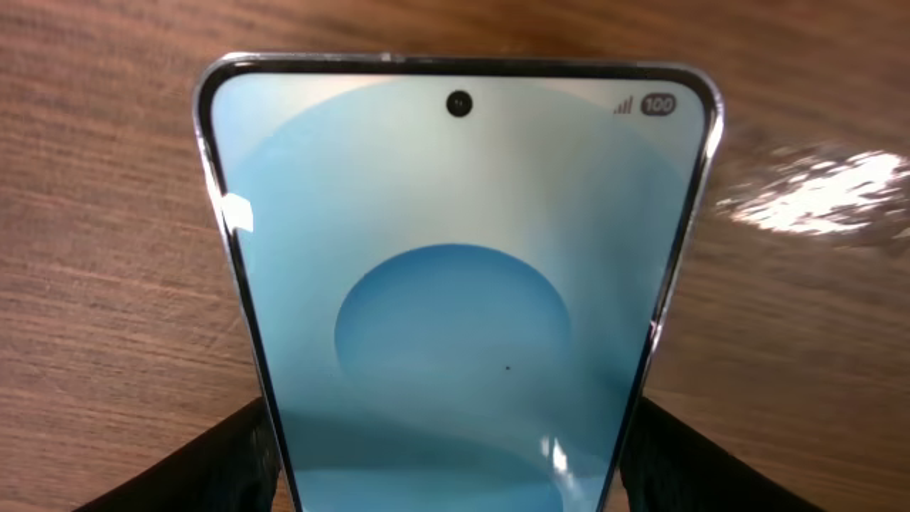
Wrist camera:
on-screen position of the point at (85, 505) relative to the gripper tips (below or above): below
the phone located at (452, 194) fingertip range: 5 centimeters
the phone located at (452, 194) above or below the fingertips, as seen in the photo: above
